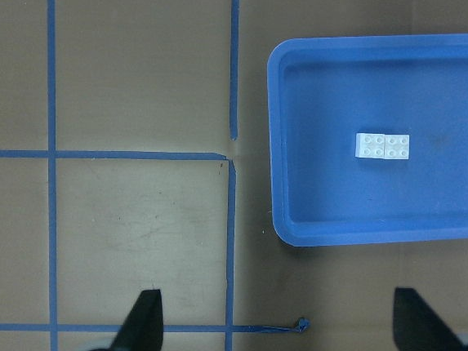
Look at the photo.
### What would you say the width of the block at (368, 143) is (meters)? Just the number.
0.035

### Say the depth of the blue tray at (434, 89). (Unit: meters) Just the number.
0.516

